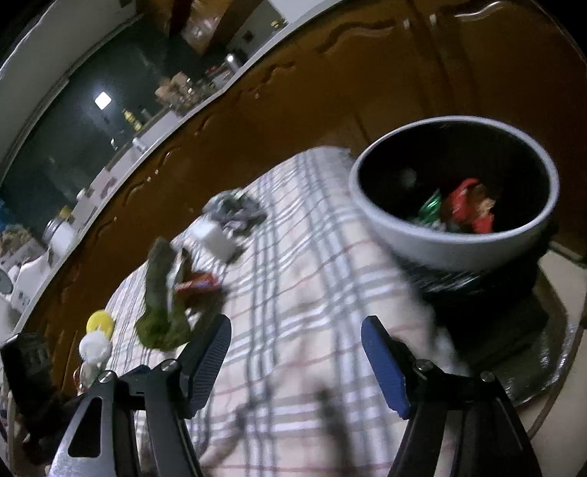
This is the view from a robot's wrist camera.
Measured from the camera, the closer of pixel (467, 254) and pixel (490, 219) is pixel (467, 254).
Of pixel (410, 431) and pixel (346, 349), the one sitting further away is pixel (346, 349).
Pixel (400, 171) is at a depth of 25.0 cm.
